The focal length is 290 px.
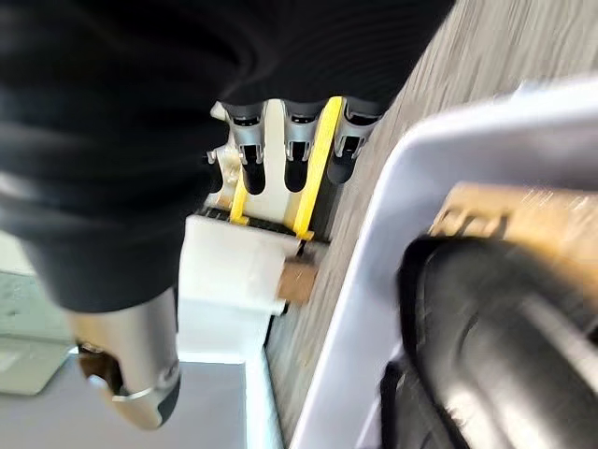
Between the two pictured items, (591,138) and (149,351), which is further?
(591,138)

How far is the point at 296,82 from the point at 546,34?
80.2 centimetres

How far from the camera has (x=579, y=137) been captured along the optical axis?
128 millimetres

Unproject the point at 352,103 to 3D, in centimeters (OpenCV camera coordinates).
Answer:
(2.4, -4.8, 10.5)

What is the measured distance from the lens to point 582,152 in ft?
0.464

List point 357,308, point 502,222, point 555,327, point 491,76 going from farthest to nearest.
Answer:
point 491,76 > point 357,308 > point 502,222 > point 555,327

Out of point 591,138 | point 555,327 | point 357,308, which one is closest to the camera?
point 591,138

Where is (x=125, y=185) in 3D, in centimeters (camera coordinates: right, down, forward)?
(-2.9, -1.0, 5.3)

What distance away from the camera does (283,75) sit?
0.069 meters

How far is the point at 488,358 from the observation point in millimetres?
190

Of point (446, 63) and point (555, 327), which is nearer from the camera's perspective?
point (555, 327)

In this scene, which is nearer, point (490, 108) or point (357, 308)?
point (490, 108)

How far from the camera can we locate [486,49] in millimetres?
719

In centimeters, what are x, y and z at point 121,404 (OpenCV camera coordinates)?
(-4.4, 4.5, 8.1)

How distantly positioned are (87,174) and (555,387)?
22.3 cm

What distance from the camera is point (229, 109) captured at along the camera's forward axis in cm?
12.2

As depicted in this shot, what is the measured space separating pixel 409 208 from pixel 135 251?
0.800ft

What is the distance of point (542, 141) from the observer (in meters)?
0.143

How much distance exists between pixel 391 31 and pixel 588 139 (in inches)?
5.12

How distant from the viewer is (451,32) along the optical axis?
845 mm

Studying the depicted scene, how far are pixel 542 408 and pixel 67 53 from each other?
0.238 m

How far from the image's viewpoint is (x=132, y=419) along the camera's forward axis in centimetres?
8.4

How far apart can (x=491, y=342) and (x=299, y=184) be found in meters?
0.159
